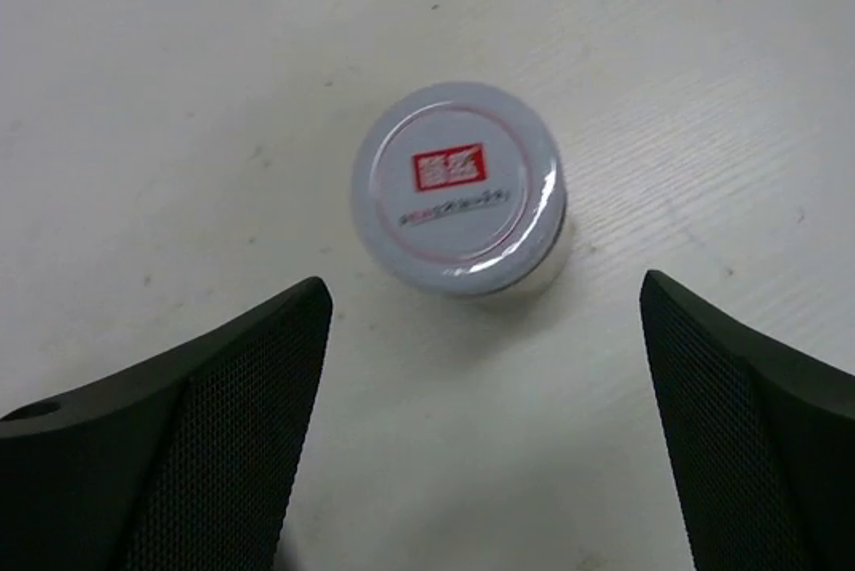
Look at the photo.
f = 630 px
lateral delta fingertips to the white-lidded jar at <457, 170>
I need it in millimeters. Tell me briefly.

8 millimeters to the left, approximately.

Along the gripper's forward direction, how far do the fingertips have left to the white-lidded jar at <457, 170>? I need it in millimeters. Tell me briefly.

About 43 millimeters.

